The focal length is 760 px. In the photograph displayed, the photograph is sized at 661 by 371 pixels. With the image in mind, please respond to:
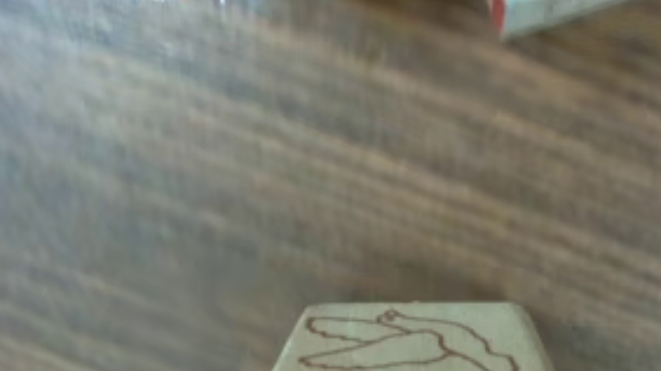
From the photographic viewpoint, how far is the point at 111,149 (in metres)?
0.109

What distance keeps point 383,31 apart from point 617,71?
3.1cm

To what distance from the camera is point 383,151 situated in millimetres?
102

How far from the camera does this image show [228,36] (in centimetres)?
10.5

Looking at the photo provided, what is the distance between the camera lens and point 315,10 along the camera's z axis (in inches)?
4.02

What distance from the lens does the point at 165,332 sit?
10.9cm

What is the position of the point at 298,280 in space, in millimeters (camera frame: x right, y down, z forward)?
(-4, 13, 105)

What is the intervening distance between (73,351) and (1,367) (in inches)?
0.46

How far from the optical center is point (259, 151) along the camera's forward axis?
105 mm

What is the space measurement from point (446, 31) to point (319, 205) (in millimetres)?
28

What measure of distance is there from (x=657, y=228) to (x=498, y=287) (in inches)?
0.88

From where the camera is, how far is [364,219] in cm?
10.3

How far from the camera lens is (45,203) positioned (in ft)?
0.366

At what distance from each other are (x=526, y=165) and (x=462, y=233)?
0.040 ft

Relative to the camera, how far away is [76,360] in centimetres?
11.2

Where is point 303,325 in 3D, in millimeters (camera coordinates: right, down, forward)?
(-3, 17, 92)

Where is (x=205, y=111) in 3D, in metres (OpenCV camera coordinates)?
(-0.016, -0.010, 0.106)
